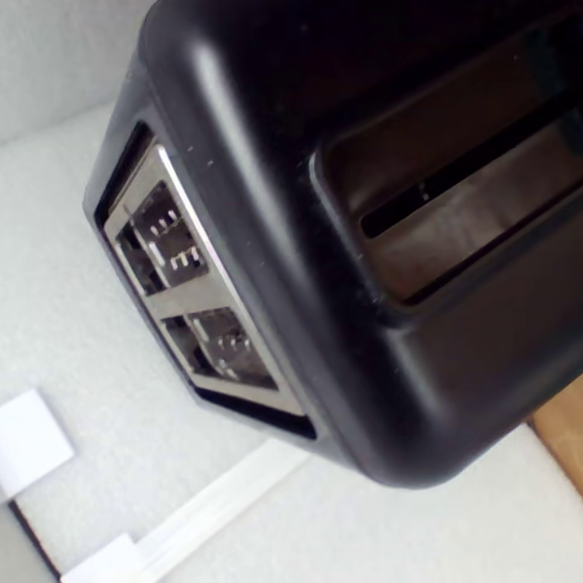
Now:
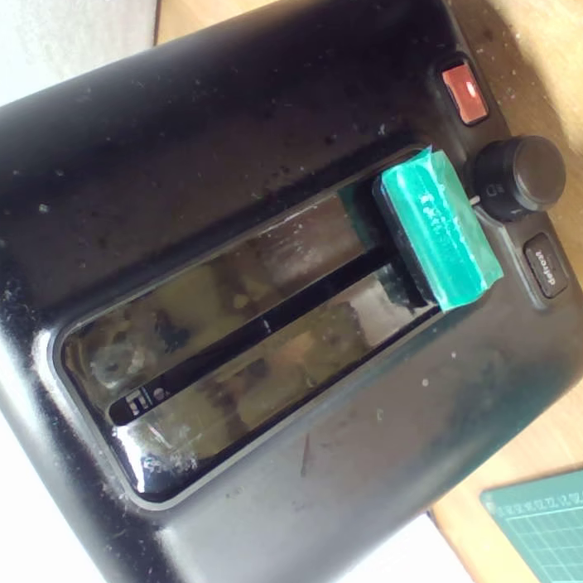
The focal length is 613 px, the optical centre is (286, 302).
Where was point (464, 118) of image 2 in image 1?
out of view
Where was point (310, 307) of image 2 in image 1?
[523, 136]
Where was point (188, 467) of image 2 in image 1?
[427, 279]
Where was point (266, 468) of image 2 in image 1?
[490, 286]
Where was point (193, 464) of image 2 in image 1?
[431, 277]
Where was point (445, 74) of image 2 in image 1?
out of view
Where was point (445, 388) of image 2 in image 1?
out of view
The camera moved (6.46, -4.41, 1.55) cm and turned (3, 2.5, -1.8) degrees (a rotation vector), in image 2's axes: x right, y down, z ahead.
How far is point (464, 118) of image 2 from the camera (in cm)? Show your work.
Same point in image 1: out of view, so can't triangulate
Depth ≈ 23.6 cm
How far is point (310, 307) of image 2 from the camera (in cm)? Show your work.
Same point in image 1: (523, 136)
Lens distortion: small
With the camera's turn undone = (523, 136) rotated by (-3, -2.5, 1.8) degrees = (494, 179)
Shift in x = 494 − 310 = 184 px
Pixels from centre = 494 − 286 = 208 px
Depth = (focal length × move right − pixels from centre × move ahead) / shift = (613 × 6.46 − 208 × 1.55) / 184 = (3959.98 − 322.4) / 184 = 3637.58 / 184 = 19.8 cm
